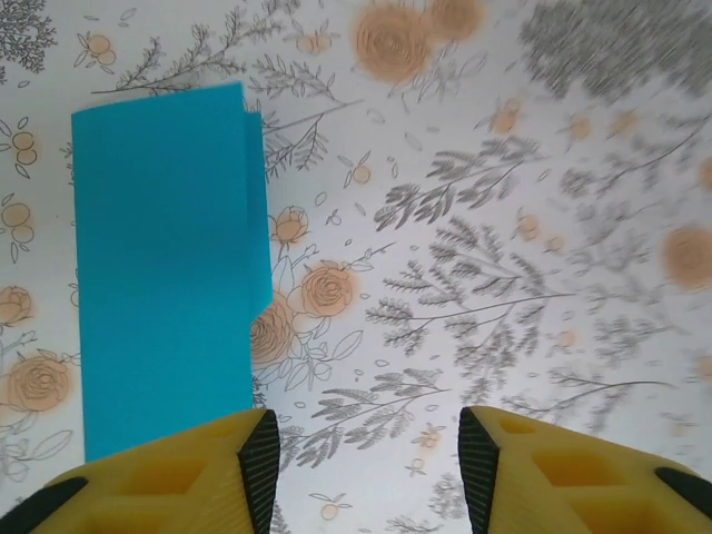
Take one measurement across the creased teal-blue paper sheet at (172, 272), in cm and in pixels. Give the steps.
Actual size ≈ 9.3 cm
Edges: (79, 276), (269, 268)
Size in the image = √((269 - 79)² + (276 - 268)²) = 190 px
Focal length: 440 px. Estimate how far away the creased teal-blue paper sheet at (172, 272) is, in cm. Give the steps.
Depth = focal length · actual size / size in the image = 440 · 9.3 / 190 = 21.5 cm
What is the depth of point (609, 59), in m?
0.26
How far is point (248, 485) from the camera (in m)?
0.07
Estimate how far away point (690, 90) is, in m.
0.27
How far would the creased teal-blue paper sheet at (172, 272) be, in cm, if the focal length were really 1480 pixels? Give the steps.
Depth = focal length · actual size / size in the image = 1480 · 9.3 / 190 = 72.4 cm
